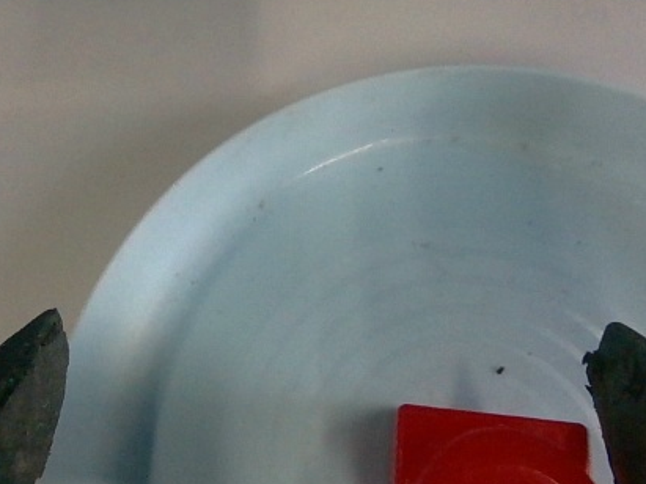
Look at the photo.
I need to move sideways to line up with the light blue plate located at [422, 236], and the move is 2.9 centimetres right.
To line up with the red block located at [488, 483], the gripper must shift right.
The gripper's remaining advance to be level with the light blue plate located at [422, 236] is 5.0 centimetres.
